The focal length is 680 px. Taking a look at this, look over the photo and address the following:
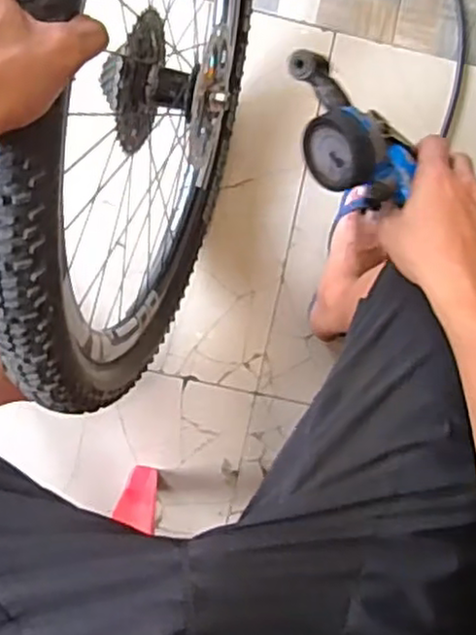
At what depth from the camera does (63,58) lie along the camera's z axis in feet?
1.228

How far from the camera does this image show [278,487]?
1.871 ft

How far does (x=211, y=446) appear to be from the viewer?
105.9cm

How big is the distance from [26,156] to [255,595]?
333 millimetres

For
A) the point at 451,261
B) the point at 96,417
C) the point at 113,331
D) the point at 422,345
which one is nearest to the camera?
the point at 451,261

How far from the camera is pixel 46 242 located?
1.501 ft

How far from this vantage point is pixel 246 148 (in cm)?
104.4

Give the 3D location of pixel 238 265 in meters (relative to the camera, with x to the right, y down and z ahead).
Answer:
(0.003, -0.085, 1.067)

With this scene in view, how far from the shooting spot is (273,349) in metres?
1.057

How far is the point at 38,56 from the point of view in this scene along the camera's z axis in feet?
1.185

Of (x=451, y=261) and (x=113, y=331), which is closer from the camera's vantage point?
(x=451, y=261)

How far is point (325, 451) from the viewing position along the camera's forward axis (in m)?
0.558

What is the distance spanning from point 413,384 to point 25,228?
0.305 m

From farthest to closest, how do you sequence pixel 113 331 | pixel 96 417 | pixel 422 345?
pixel 96 417 → pixel 113 331 → pixel 422 345

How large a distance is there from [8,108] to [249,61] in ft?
2.372

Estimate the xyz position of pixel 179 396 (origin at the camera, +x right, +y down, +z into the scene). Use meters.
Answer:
(-0.085, 0.114, 1.058)

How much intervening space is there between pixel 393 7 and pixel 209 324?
60.7 cm

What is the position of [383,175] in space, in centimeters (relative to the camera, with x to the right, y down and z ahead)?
(11.6, -11.5, 52.8)

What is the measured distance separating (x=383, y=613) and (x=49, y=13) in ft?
1.476

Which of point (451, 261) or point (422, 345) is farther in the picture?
point (422, 345)

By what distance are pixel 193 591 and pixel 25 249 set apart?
0.858ft

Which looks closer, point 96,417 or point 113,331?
point 113,331

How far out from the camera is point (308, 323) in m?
1.046
